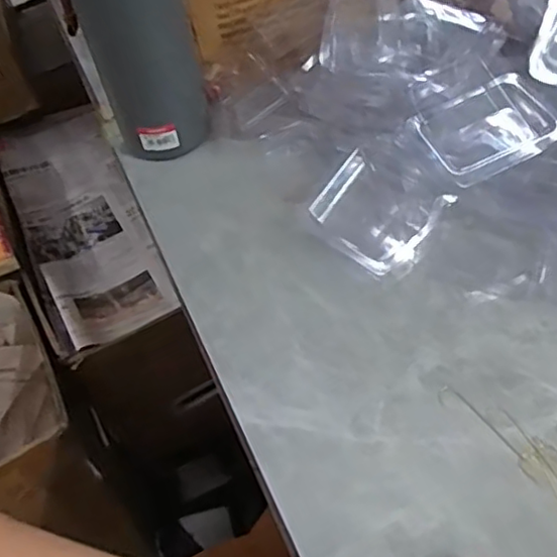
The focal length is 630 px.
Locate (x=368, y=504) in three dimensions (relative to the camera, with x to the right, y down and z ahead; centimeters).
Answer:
(5.1, 12.5, 37.5)

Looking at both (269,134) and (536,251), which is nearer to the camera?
(536,251)

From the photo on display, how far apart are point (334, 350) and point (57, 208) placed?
2.628 feet

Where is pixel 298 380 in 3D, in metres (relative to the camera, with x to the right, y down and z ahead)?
(0.013, 0.065, 0.427)

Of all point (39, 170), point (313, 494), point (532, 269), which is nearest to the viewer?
point (313, 494)

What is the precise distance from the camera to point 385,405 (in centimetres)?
40.8

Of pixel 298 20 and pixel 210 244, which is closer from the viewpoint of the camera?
pixel 210 244

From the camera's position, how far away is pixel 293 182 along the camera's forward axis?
53.4cm

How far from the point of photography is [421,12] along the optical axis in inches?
19.32

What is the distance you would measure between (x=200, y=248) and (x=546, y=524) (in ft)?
0.988

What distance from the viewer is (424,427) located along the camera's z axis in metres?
0.396

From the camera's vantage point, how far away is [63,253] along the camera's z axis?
1.041m

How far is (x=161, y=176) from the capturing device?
0.568 m

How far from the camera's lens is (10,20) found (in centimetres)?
149.5

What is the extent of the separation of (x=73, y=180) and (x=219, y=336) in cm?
78.4

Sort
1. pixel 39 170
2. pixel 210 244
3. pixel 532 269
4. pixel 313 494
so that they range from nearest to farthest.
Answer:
pixel 313 494 < pixel 532 269 < pixel 210 244 < pixel 39 170

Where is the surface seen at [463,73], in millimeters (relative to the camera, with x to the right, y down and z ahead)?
(137, -151, 447)

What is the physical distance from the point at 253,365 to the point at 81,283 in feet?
1.974

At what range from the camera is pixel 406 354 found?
1.411 ft

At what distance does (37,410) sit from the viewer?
1.118 metres

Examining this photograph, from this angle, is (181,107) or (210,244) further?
(181,107)

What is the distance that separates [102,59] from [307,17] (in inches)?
8.06
